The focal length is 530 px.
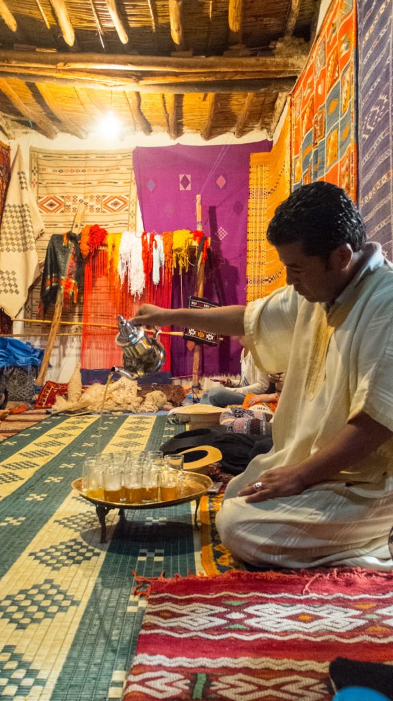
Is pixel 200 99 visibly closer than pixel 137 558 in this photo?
No

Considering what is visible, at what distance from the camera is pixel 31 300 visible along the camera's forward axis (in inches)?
273

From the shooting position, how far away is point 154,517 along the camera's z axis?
7.47ft

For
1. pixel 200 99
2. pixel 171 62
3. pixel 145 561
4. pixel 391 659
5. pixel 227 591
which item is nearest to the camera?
pixel 391 659

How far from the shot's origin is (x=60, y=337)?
6.99m

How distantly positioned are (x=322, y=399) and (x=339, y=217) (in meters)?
0.58

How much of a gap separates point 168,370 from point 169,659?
5.51 metres

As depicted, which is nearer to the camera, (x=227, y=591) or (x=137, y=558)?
(x=227, y=591)

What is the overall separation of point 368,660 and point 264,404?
2840 mm

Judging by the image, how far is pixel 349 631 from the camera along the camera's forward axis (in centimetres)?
131

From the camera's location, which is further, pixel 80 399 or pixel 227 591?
pixel 80 399

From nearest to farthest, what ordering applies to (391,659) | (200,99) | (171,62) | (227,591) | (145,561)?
(391,659)
(227,591)
(145,561)
(171,62)
(200,99)

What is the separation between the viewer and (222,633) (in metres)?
1.30

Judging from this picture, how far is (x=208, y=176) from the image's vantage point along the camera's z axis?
6.92 metres

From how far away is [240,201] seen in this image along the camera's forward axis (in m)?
6.88

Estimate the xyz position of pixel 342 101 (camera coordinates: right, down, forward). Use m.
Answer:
(0.81, -1.38, 2.97)

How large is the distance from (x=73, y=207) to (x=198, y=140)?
1.86 m

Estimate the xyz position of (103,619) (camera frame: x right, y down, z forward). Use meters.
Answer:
(-0.25, 0.72, 1.43)

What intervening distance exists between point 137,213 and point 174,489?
5530mm

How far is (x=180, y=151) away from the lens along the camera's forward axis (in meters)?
6.96

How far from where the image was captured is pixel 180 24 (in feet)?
14.6

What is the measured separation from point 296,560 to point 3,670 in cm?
91

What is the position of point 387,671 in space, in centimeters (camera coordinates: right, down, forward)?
(36, 61, 101)
